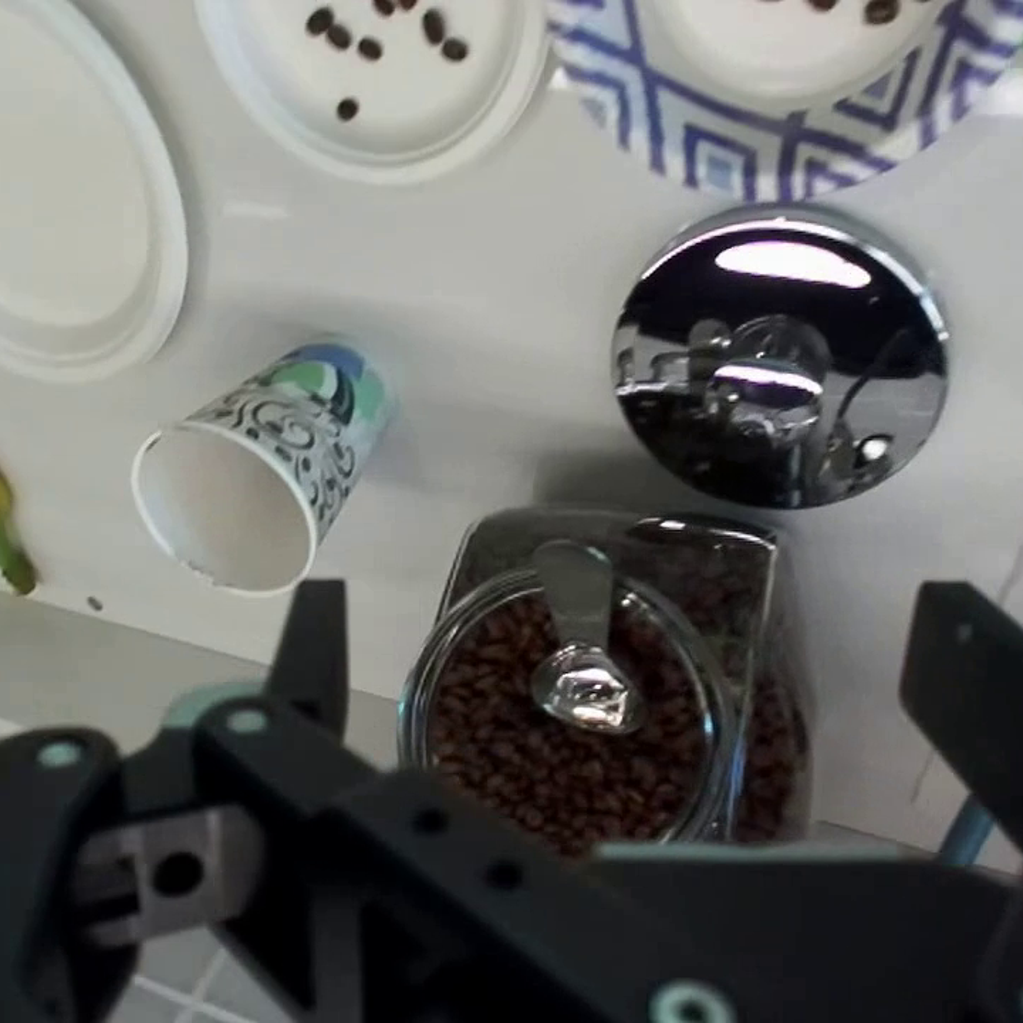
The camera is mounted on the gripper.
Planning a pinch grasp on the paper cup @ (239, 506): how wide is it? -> 7.0 cm.
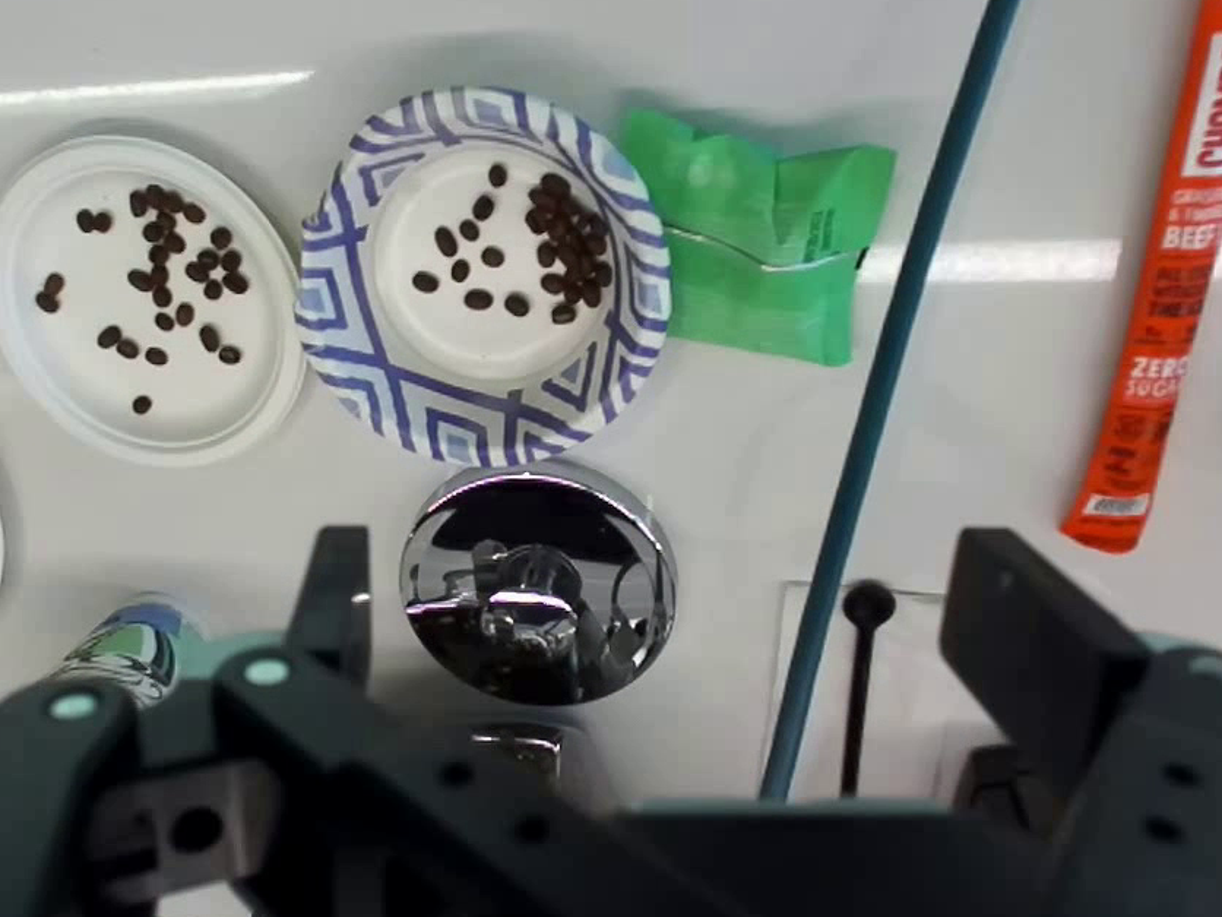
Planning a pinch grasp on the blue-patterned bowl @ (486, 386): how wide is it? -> 14.1 cm.
